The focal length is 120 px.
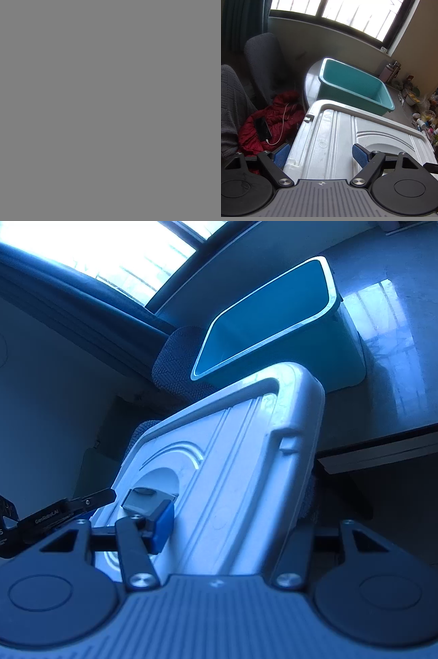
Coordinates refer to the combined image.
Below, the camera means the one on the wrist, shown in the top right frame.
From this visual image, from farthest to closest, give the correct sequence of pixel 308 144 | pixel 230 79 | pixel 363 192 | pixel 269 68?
pixel 269 68 → pixel 230 79 → pixel 308 144 → pixel 363 192

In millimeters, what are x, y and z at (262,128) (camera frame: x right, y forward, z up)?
(-408, 691, -117)

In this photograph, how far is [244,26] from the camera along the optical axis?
0.638 m

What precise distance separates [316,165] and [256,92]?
2.652 ft

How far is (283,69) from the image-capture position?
1.014m

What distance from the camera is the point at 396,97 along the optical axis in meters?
0.990

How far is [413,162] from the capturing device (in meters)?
0.074

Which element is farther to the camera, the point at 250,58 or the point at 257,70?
the point at 257,70

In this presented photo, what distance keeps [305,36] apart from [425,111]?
127.0 centimetres

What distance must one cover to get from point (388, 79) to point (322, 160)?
118.6 centimetres

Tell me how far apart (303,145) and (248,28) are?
41.08 inches

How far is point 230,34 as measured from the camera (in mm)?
644

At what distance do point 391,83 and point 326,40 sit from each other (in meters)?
0.742

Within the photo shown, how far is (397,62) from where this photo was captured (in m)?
1.023

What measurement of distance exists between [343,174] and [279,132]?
0.670 m

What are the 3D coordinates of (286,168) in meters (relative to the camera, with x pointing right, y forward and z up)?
(-0.041, 0.108, -0.058)

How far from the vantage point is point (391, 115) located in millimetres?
763

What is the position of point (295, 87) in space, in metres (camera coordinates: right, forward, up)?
(-0.303, 1.092, 0.193)

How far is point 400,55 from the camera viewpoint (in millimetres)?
999

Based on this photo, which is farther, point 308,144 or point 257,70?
point 257,70

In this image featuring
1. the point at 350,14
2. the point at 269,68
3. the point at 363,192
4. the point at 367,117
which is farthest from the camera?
the point at 350,14

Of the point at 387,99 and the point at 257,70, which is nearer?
the point at 387,99

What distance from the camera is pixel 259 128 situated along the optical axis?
2.242 ft
